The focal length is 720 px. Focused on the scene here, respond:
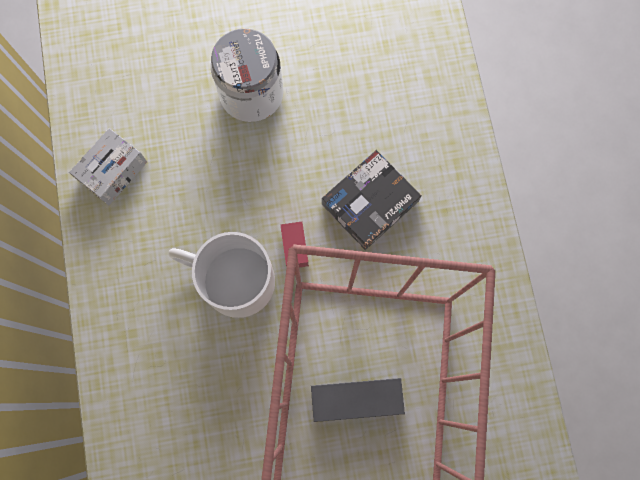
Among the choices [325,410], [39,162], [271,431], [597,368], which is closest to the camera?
[271,431]

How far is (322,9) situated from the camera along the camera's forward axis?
91.3 centimetres

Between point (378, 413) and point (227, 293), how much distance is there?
0.717 ft

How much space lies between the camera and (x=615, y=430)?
142.7 centimetres

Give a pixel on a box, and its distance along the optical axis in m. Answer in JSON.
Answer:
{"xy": [370, 199], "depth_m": 0.830}

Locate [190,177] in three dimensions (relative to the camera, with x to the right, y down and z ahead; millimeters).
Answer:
(-156, -75, 865)

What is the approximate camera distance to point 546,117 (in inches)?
61.75

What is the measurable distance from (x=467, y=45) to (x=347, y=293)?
1.151ft

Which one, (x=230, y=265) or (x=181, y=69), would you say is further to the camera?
(x=181, y=69)

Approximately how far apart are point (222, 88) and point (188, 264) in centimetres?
20.3

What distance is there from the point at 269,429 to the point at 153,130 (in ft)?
1.438

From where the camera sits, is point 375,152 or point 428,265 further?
point 375,152

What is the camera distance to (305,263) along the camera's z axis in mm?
821

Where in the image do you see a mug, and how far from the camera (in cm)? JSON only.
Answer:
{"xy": [231, 273], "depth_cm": 83.6}

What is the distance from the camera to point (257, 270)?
83.6 cm

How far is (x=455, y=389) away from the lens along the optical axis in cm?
81.2

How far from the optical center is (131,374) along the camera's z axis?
0.815 m

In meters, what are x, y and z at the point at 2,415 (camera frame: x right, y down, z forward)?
(-0.406, 0.225, 0.918)

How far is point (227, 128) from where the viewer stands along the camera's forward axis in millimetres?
878
